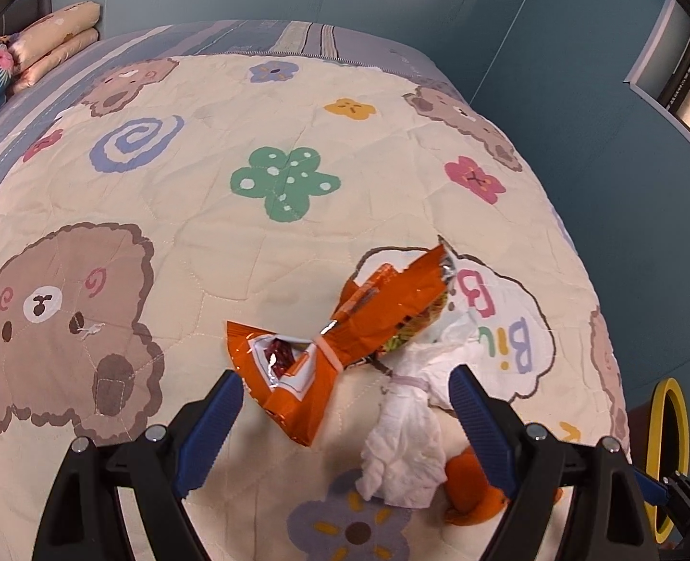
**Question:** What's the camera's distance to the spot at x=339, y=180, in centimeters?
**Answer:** 26.1 cm

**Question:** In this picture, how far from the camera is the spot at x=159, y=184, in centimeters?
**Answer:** 21.8 cm

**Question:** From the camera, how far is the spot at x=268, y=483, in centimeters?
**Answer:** 13.3 cm

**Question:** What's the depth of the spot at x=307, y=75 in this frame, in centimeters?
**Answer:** 36.5 cm

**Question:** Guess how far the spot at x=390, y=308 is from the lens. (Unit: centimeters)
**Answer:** 14.1 cm

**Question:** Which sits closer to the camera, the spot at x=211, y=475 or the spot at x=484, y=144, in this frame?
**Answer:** the spot at x=211, y=475

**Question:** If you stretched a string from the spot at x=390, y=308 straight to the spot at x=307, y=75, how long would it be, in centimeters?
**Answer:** 40.1 cm

